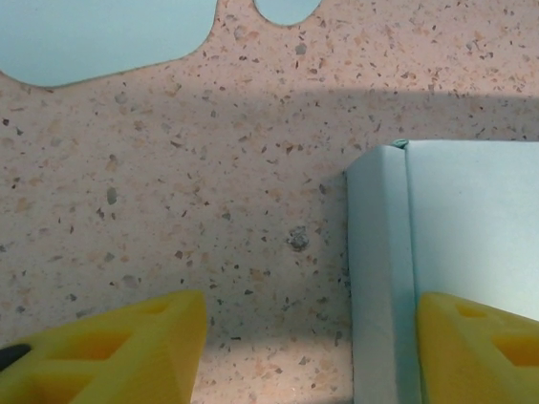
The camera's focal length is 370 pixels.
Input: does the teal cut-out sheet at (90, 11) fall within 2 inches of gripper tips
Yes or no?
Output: no
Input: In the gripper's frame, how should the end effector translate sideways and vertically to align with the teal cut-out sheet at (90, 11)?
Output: left by 3.1 inches, then up by 2.6 inches
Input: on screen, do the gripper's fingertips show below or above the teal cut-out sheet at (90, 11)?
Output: below
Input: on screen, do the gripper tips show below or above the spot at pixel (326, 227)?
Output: below
